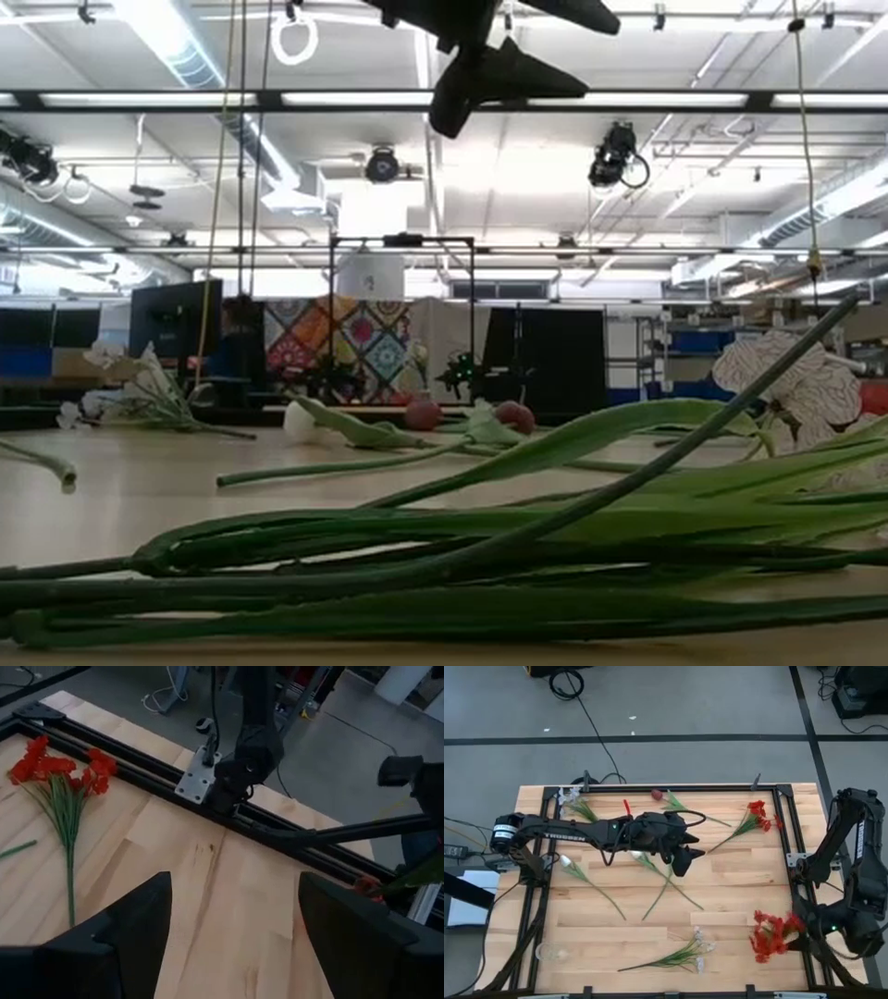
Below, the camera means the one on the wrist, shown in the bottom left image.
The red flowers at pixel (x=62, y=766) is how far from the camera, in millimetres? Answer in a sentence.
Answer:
The estimated depth of the red flowers at pixel (x=62, y=766) from the camera is 418 millimetres.
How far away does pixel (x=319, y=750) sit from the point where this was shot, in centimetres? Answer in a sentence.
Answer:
In this image, the depth of pixel (x=319, y=750) is roughly 315.2 centimetres.
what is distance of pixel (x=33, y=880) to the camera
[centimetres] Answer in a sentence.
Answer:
Measured from the camera, pixel (x=33, y=880) is 33.7 centimetres away.
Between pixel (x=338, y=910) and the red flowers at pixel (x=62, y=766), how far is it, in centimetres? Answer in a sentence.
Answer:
The 3D distance between the red flowers at pixel (x=62, y=766) and pixel (x=338, y=910) comes to 44.1 centimetres.
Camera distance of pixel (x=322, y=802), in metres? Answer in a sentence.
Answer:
The range from the camera to pixel (x=322, y=802) is 2.453 metres.
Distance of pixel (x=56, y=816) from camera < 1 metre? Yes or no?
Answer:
yes
